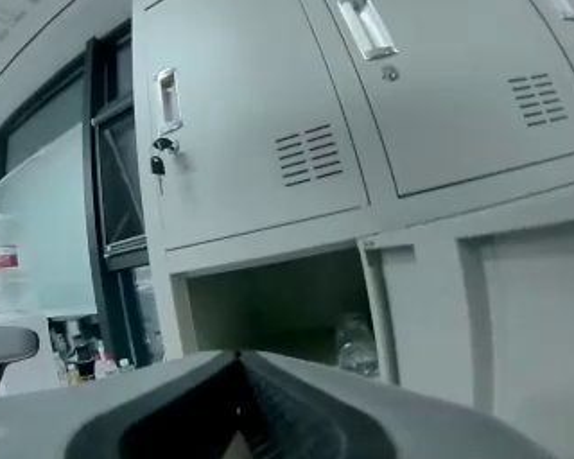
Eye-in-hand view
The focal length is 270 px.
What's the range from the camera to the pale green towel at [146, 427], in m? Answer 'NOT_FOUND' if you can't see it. NOT_FOUND
